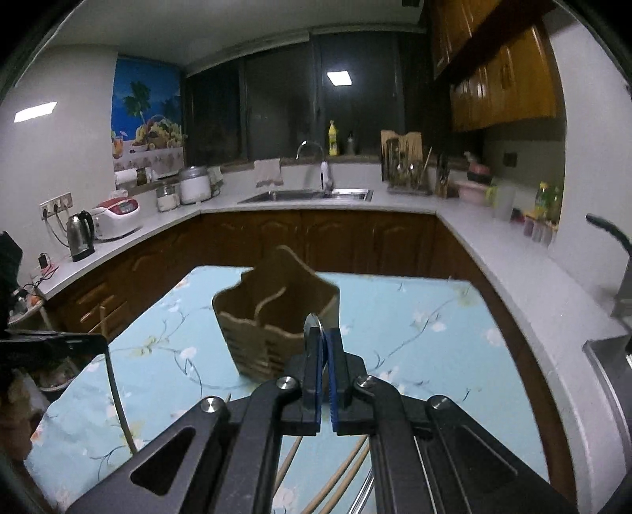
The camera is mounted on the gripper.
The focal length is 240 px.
In terms of distance to the camera, between the surface at x=351, y=335 and the surface at x=313, y=110 the larger belongs to the surface at x=313, y=110.
In terms of distance to the camera, between the surface at x=205, y=294 and the surface at x=262, y=134 the larger belongs to the surface at x=262, y=134.
In terms of distance to the camera, between the surface at x=322, y=480 and the surface at x=339, y=155 the larger belongs to the surface at x=339, y=155.
The surface at x=219, y=262 appears at a camera distance of 1.57 metres.
The distance of the surface at x=322, y=480 from the surface at x=339, y=155 is about 1.76 metres.
The Euclidean distance from the surface at x=262, y=134 to the surface at x=351, y=335 measures 1.98 metres.
